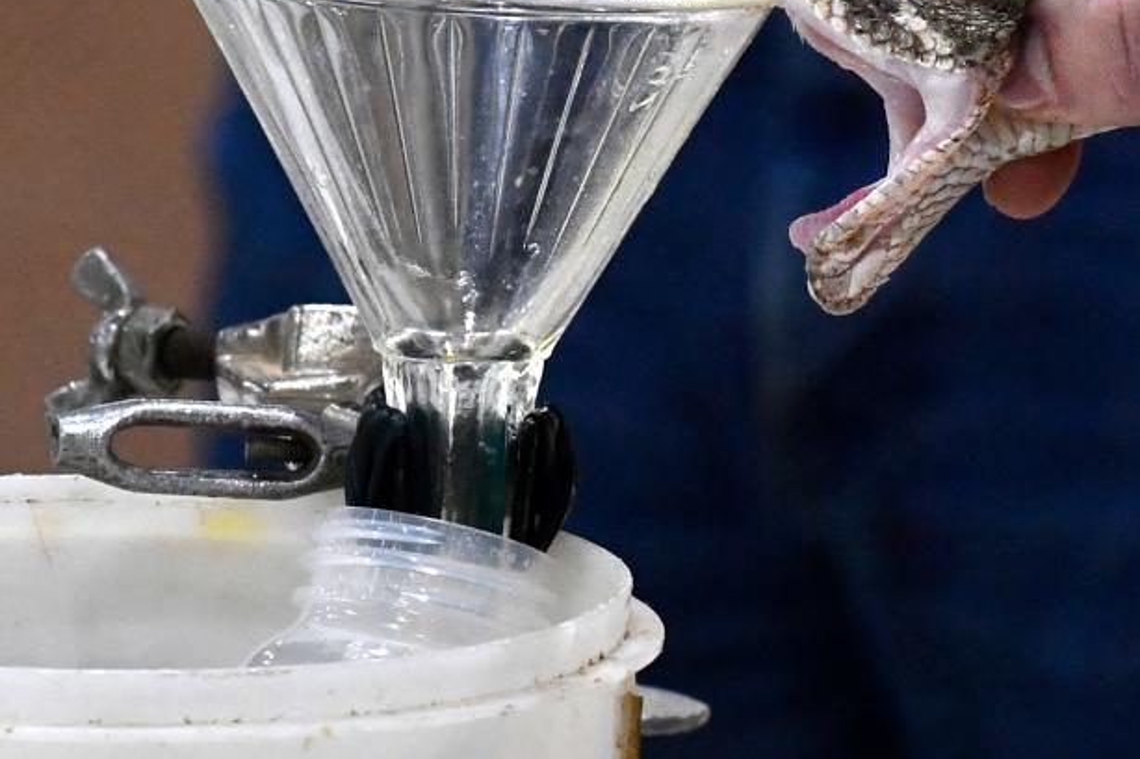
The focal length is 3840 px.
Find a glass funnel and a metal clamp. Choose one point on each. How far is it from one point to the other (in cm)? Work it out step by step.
Glass funnel: at (470, 143), depth ≈ 53.0 cm
Metal clamp: at (249, 373), depth ≈ 55.3 cm
Gap in the image plane ≈ 4.8 cm
Depth gap = 55.3 − 53.0 = 2.3 cm
Total distance = √(gap in the image plane² + depth gap²) = √(4.8² + 2.3²) = 5.3 cm
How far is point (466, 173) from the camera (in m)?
0.533
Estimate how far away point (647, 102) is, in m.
0.539
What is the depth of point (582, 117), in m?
0.533
